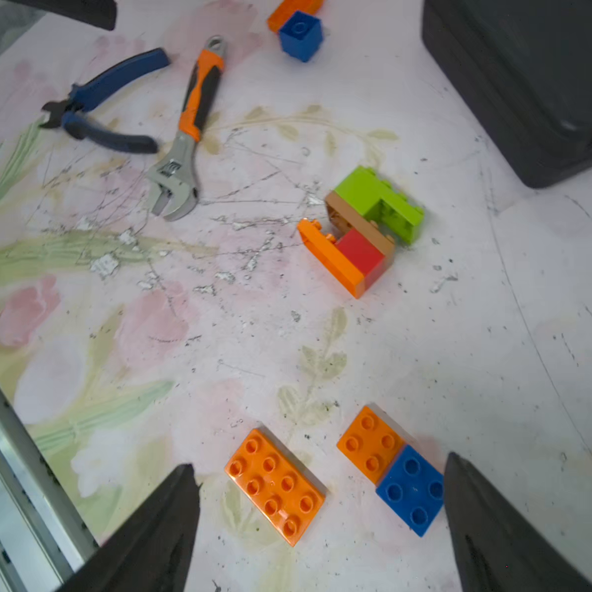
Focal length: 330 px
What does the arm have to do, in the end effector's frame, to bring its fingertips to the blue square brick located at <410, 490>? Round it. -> Right 0.05 m, then down 0.09 m, then forward 0.06 m
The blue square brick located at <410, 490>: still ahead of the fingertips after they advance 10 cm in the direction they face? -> No
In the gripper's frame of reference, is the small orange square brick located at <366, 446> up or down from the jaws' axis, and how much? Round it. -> Down 0.09 m
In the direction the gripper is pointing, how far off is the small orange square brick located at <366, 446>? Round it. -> 0.09 m
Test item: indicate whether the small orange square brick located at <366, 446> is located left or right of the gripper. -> Right
